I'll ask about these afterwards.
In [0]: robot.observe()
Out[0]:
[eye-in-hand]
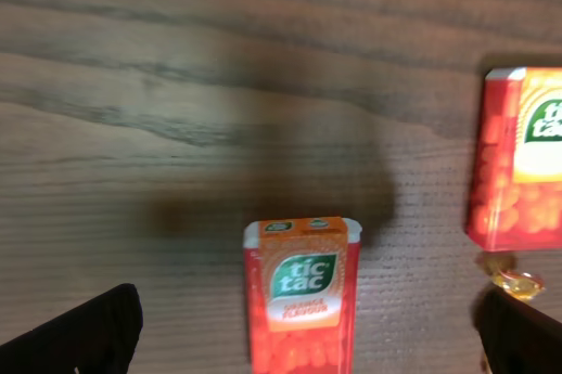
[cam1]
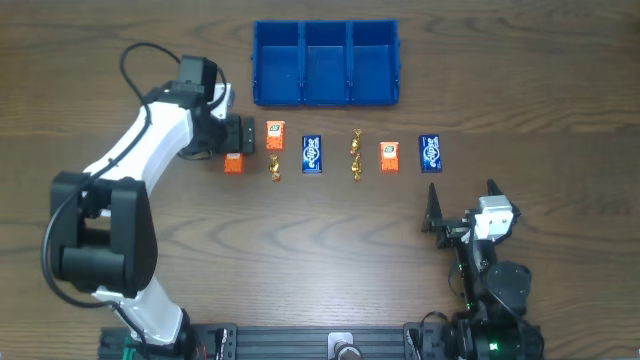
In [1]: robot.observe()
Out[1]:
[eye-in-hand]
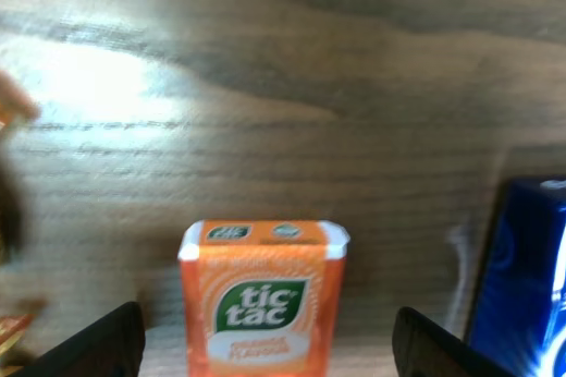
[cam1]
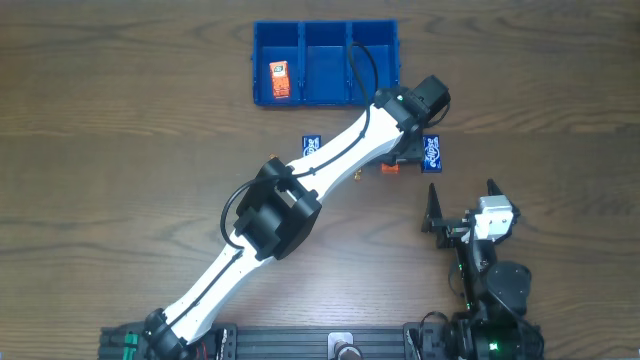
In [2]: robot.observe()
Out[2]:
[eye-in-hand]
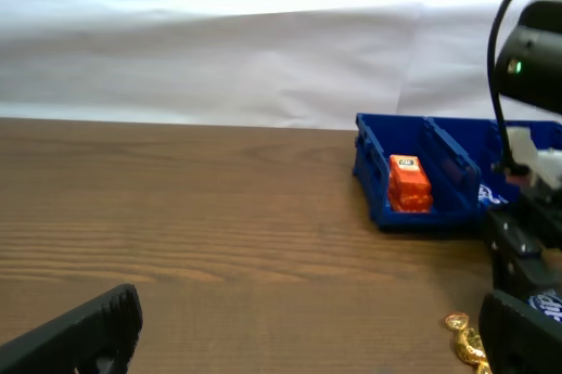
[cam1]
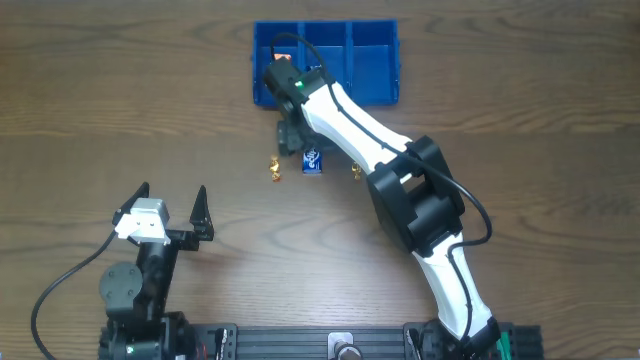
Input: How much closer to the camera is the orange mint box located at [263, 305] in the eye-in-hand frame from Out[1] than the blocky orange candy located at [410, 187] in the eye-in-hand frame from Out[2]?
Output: 32.1 centimeters
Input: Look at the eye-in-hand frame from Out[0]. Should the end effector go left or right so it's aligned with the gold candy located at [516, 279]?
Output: right
